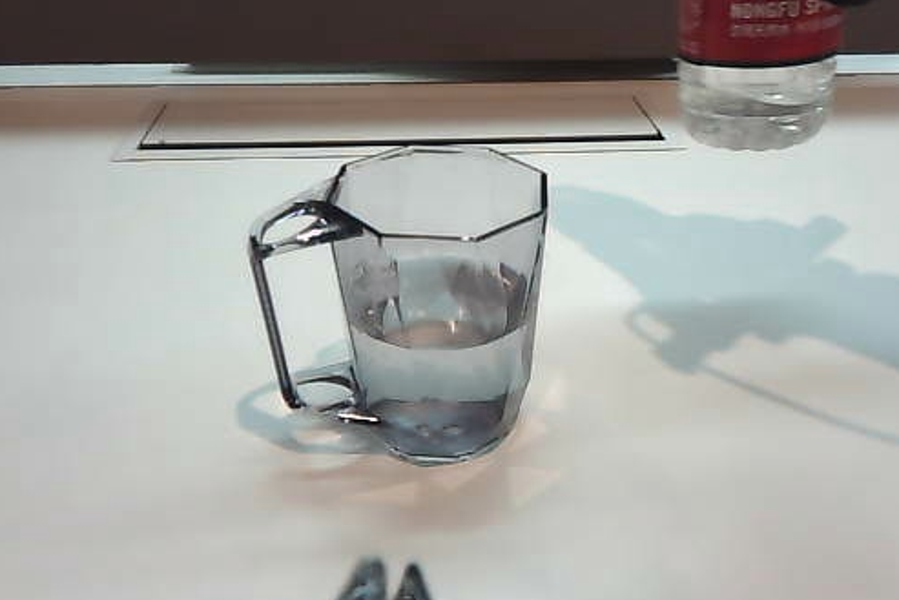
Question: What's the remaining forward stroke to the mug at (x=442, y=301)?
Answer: 17.3cm along the approach axis.

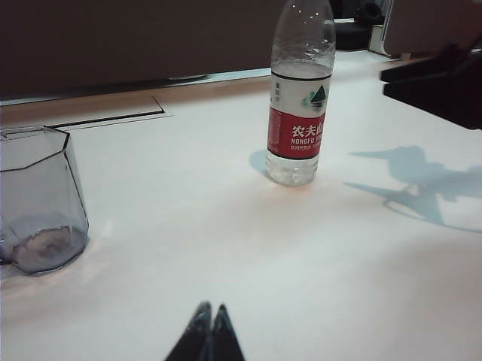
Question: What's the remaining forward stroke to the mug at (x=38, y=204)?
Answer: 14.6cm along the approach axis.

